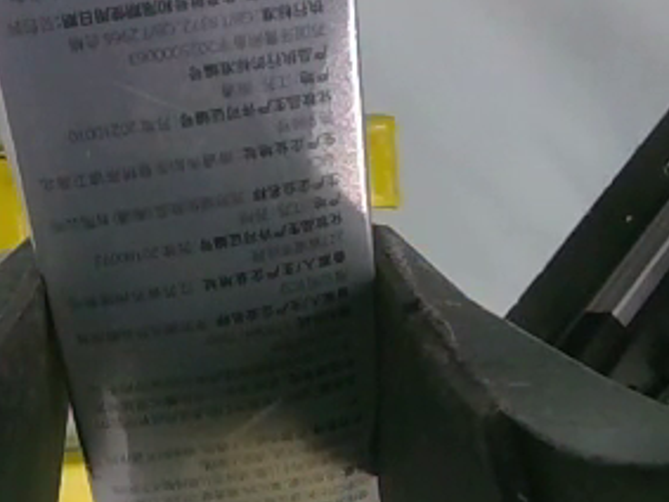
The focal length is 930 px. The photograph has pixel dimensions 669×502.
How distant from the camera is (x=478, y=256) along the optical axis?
1.447 ft

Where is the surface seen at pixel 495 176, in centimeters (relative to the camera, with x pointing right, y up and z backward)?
(7.5, 3.7, -44.6)

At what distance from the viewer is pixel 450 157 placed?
1.428ft

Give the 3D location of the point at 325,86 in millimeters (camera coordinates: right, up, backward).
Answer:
(-1, 19, -102)

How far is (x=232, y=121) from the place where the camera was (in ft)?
0.330

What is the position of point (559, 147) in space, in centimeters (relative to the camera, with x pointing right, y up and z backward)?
(10.9, 5.2, -46.1)

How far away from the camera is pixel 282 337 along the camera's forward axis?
11.7cm

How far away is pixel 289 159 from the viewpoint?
0.105 m

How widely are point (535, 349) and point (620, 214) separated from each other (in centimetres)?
40.7

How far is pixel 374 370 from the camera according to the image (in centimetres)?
12.5

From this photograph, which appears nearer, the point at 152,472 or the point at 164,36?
the point at 164,36

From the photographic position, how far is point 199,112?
0.325 feet

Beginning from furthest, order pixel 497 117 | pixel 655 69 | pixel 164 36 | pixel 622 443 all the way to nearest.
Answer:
pixel 655 69, pixel 497 117, pixel 164 36, pixel 622 443

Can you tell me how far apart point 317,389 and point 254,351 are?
11 millimetres

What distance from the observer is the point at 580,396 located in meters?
0.085

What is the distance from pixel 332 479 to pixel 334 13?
0.208 feet

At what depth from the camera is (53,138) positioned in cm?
9.7

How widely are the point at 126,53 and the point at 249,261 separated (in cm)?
2.9

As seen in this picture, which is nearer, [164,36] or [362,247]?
[164,36]

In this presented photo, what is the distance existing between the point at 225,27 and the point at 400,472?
0.060 meters

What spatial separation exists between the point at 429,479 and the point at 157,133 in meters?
0.047

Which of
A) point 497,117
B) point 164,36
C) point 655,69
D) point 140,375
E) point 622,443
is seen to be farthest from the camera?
point 655,69
